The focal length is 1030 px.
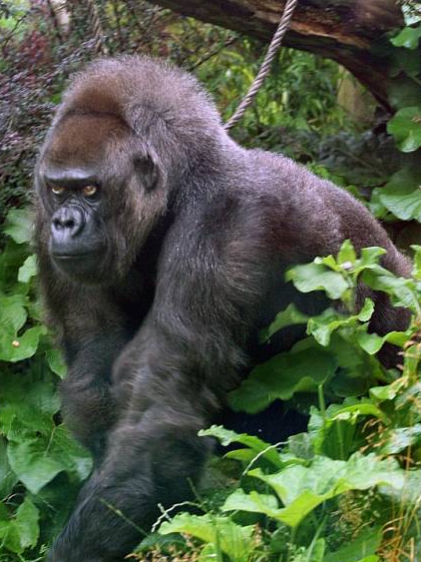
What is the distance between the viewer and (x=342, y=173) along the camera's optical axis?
6.38 metres

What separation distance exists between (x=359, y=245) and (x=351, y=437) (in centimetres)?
120

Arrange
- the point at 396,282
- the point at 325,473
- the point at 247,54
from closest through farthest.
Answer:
the point at 325,473
the point at 396,282
the point at 247,54

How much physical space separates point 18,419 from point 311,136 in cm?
311

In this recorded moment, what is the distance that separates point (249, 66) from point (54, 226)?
3533mm

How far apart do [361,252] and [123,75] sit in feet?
3.91

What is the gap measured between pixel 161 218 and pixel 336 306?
0.85m

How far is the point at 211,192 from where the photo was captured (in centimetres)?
394

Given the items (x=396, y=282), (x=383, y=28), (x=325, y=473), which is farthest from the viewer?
(x=383, y=28)

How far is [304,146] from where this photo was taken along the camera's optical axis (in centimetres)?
668

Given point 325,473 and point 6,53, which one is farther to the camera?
point 6,53

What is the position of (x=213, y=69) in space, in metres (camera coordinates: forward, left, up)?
(6.89, -0.02, 1.40)

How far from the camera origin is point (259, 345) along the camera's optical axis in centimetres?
429

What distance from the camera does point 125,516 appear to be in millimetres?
3542

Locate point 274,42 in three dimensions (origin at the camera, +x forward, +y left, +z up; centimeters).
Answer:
(481, -30, 110)

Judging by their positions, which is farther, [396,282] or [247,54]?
[247,54]

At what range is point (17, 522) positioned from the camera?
424 centimetres

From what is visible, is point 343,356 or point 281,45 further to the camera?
point 281,45

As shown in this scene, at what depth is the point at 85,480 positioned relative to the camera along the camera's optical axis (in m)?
4.36

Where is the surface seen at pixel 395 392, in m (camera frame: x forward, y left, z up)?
(3.61, -0.65, -0.39)

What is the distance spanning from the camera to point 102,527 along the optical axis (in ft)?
11.7

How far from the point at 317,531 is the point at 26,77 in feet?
10.1

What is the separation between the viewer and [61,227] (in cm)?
381
